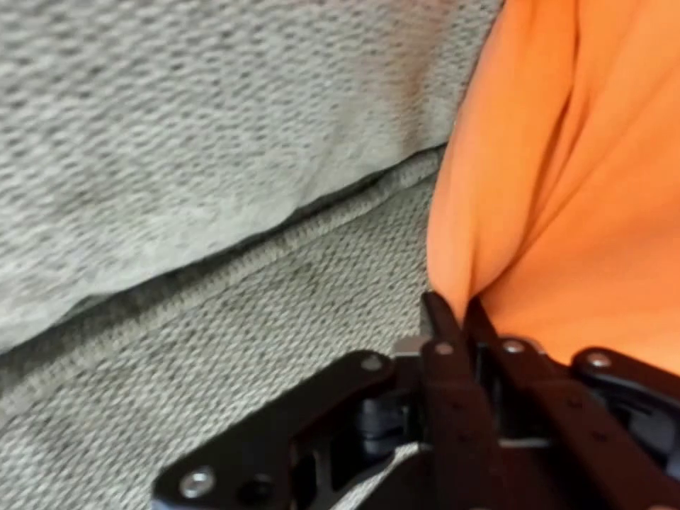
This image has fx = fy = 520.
Operator: Check which of the surface at (x=389, y=185) and the surface at (x=85, y=123) is farther from the camera. Reply in plain English.
Robot: Farther: the surface at (x=389, y=185)
Operator: Determine the distance from the surface at (x=195, y=176) to the surface at (x=389, y=238). Reply in plain English.
Robot: 10 centimetres
Operator: Report the depth value at the sofa at (x=115, y=142). Reply in plain English.
Robot: Somewhere near 12 centimetres.
Operator: I need to know which is nearer the camera, the surface at (x=223, y=482) or the surface at (x=195, y=176). Reply in plain English.
Robot: The surface at (x=223, y=482) is closer to the camera.
Operator: The surface at (x=263, y=171) further away than the surface at (x=290, y=49)? Write 1 for yes and 0 for no.
Robot: 1
Operator: What's the distance to the surface at (x=389, y=238) from the camera position? Reply in plain English.
Robot: Roughly 22 centimetres.
